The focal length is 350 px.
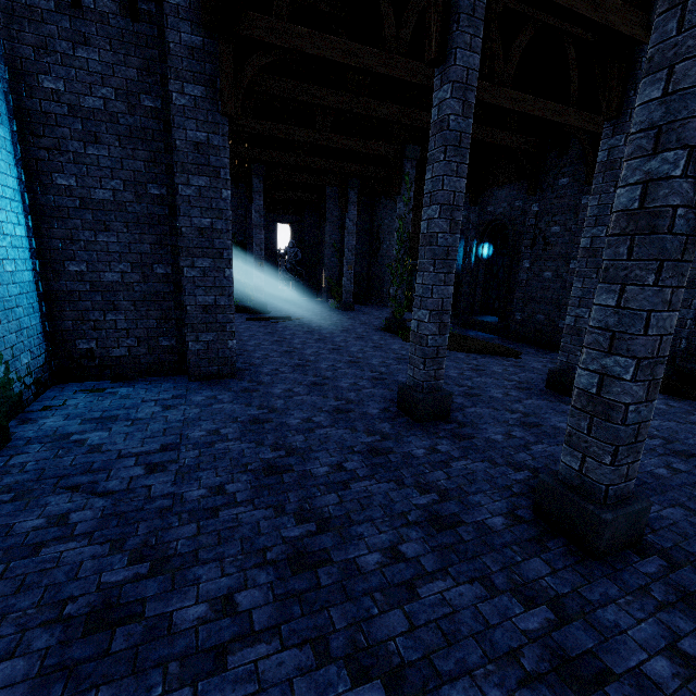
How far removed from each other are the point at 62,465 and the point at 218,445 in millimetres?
1845

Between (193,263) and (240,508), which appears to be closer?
(240,508)

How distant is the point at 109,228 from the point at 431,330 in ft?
21.3

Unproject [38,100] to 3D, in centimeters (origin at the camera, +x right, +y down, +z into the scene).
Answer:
(-537, -430, 604)

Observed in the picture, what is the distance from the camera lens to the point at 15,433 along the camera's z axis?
5.14 m

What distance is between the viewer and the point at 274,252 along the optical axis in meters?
25.4

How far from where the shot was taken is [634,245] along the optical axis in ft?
9.57

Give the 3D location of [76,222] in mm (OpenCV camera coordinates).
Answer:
(-5159, -2388, 6617)

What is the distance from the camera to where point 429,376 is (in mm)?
5992

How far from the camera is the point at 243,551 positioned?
3.22 m

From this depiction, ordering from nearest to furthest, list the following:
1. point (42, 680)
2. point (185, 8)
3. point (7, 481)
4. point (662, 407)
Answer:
point (42, 680)
point (7, 481)
point (185, 8)
point (662, 407)

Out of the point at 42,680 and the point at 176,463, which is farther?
the point at 176,463

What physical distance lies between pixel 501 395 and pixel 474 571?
16.7ft

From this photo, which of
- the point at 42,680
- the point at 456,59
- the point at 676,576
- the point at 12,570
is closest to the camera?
the point at 42,680

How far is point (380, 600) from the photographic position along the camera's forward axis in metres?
2.80

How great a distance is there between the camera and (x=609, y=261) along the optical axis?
10.2 feet

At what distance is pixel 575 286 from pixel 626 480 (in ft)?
17.5

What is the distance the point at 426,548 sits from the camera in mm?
3348

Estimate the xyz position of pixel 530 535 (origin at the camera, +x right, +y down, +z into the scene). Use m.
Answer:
(1.87, 1.92, 3.57)

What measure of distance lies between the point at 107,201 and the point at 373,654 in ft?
26.7

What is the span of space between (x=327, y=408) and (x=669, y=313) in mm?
4915

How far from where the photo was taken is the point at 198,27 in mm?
6227

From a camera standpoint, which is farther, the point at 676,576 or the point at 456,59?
the point at 456,59
